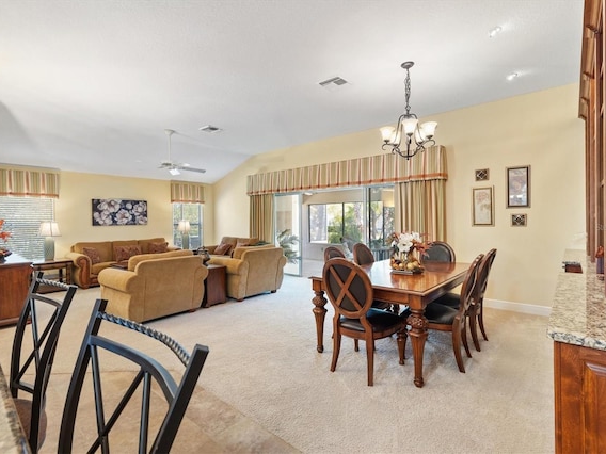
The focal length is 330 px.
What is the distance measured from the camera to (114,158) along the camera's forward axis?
260 inches

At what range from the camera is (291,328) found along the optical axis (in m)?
3.86

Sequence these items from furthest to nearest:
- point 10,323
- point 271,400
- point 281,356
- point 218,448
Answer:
point 10,323 → point 281,356 → point 271,400 → point 218,448

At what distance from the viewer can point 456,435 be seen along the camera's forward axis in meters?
1.96

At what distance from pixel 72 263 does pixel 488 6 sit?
7268 millimetres

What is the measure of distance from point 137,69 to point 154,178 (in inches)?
195

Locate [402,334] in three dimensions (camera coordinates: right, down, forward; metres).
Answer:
(0.85, 0.92, 2.82)

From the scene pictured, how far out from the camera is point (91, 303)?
16.3 feet

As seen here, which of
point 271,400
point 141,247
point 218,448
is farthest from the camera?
point 141,247

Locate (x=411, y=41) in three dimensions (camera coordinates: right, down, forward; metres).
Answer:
(1.00, -1.72, 3.06)

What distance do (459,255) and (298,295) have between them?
8.57 ft

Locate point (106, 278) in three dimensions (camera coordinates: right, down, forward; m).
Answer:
(-2.47, 0.65, 4.02)

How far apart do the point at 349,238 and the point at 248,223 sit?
284 centimetres

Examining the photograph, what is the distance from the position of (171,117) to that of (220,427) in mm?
4486

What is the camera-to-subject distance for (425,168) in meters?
5.15

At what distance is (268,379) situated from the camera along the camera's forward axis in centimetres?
262

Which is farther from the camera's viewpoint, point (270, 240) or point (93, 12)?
point (270, 240)

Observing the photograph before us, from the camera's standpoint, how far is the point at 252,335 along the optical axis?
364 centimetres

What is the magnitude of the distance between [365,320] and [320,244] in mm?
4770

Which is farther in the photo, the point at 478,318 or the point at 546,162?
the point at 546,162

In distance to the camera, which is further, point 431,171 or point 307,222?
point 307,222

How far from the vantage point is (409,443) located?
1.88 m

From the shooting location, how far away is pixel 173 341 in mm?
748
